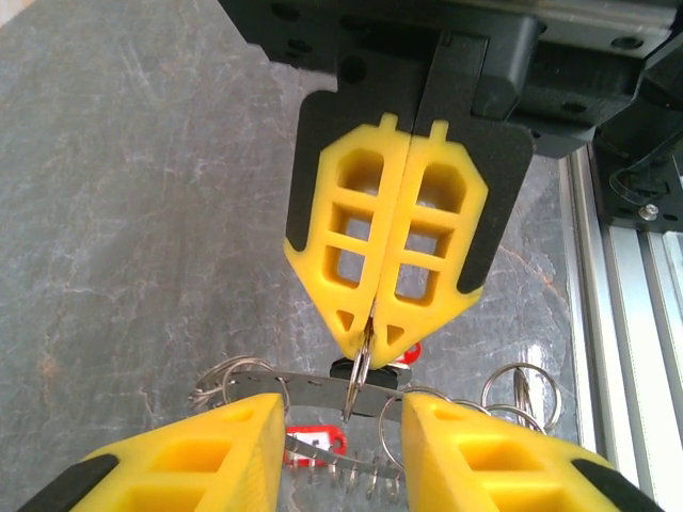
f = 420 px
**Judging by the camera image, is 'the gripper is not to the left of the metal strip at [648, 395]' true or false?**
False.

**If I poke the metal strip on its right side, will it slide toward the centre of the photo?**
Yes.

